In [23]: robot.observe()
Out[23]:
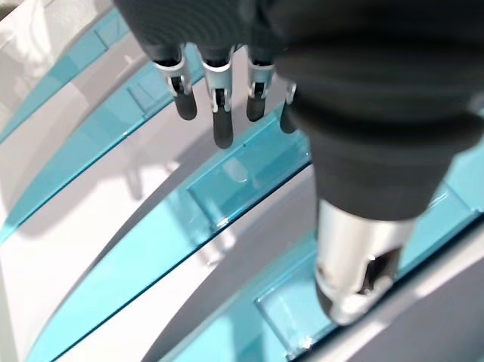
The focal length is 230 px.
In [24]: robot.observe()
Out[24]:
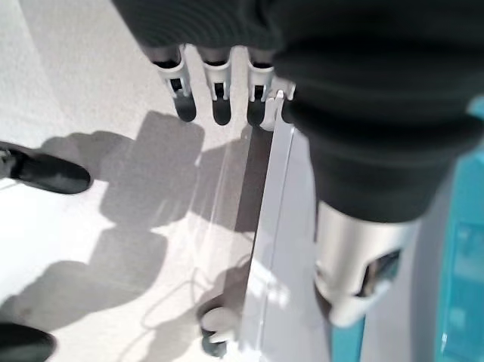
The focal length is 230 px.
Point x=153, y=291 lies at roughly 0.493 meters from the camera.
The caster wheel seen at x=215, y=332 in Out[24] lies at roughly 0.491 meters from the camera.
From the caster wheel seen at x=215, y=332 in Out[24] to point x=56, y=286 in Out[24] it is 0.316 meters.
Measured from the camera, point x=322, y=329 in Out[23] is 0.111 meters away.
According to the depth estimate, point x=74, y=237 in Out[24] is 0.443 meters from the camera.
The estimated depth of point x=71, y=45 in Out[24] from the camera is 0.446 meters.
